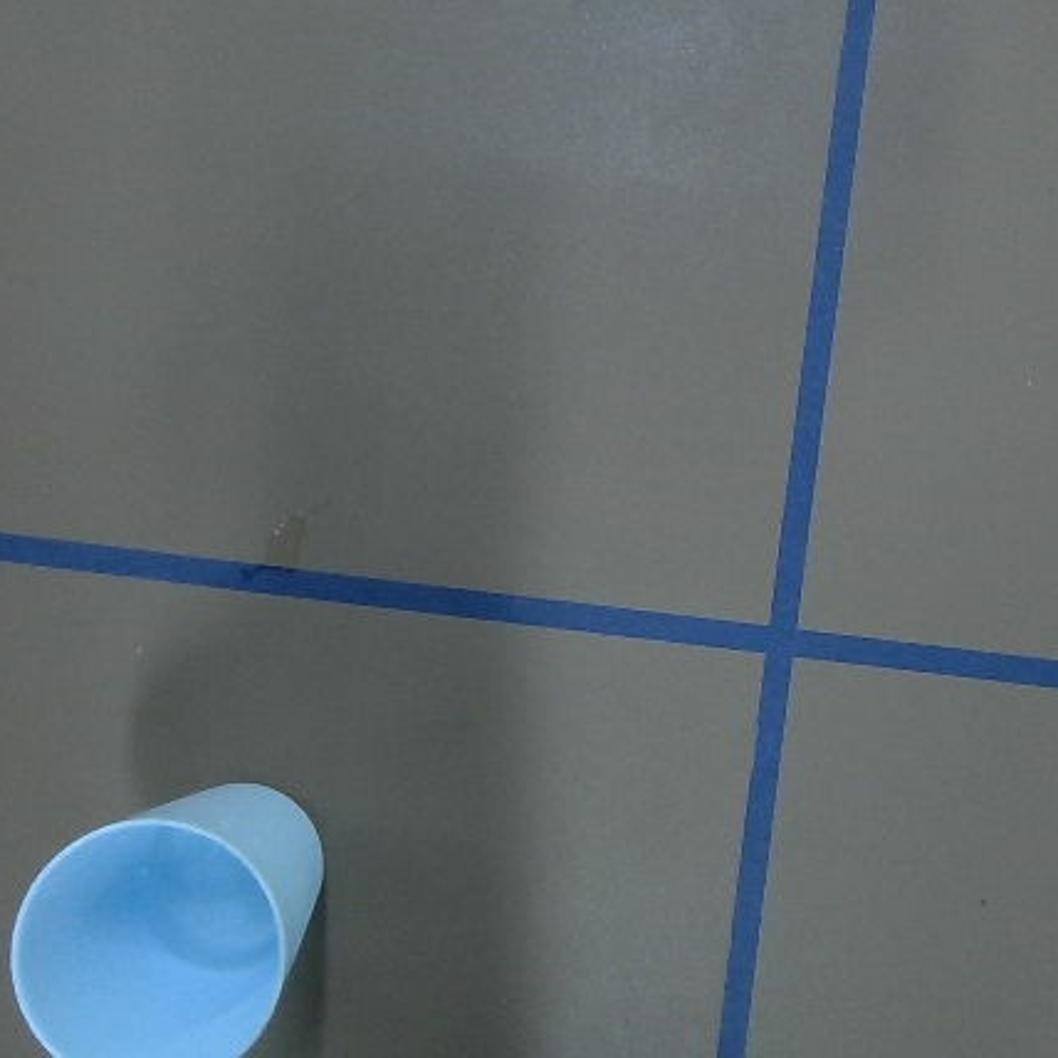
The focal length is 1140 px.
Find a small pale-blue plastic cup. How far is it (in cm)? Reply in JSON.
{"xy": [159, 933], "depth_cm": 38.7}
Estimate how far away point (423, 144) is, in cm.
41.1
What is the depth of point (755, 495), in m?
0.411
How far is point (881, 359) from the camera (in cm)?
41.3
